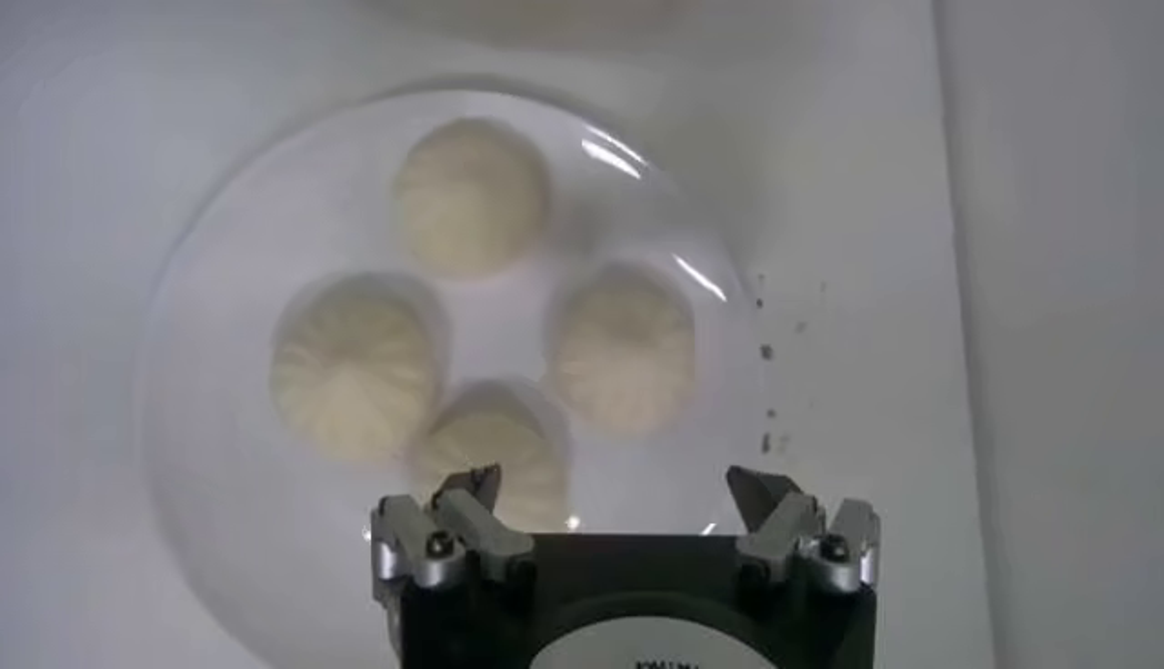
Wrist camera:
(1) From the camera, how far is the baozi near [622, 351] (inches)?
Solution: 13.5 in
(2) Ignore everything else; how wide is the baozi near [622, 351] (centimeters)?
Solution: 8.4 cm
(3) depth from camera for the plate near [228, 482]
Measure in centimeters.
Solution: 28.9 cm
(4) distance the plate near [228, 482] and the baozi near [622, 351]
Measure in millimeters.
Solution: 212 mm
